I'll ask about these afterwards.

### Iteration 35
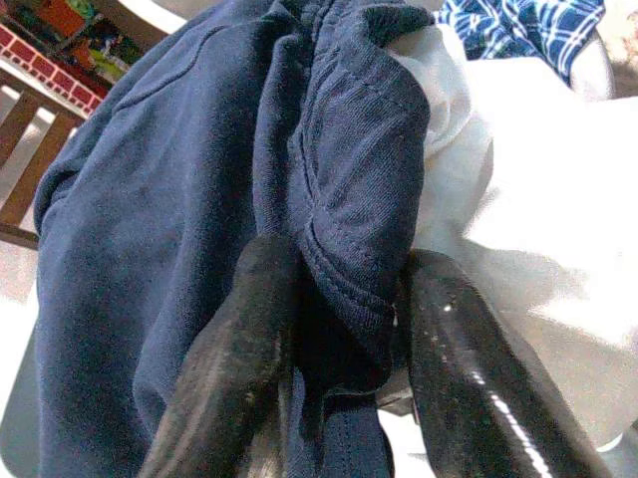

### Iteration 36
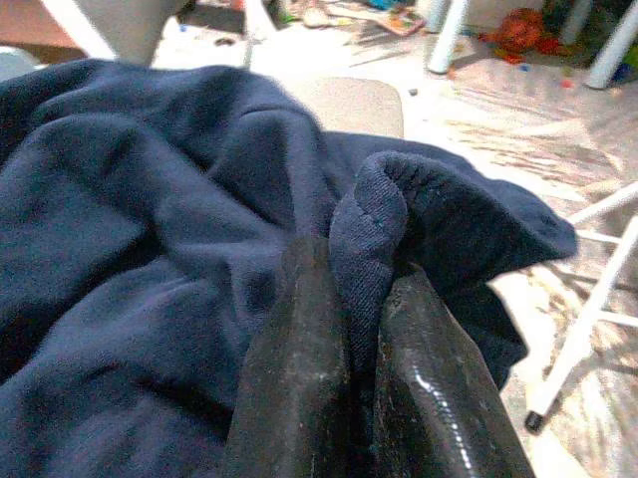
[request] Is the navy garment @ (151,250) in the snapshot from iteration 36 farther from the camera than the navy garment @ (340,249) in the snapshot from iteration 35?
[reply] yes
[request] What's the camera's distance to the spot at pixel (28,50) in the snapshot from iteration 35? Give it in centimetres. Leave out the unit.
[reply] 102.0
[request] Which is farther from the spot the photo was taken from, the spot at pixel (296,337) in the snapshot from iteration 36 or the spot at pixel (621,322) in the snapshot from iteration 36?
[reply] spot at pixel (621,322) in the snapshot from iteration 36
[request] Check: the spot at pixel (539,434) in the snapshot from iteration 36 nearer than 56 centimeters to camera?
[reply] no
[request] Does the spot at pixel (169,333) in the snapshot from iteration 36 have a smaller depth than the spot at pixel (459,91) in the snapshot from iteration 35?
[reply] yes
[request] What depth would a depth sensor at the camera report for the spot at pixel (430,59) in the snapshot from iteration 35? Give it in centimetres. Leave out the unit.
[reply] 12.9
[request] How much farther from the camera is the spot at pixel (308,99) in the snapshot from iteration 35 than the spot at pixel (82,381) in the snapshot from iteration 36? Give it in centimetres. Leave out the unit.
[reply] 3.4
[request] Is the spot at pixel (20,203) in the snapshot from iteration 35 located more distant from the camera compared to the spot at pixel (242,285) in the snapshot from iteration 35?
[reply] yes
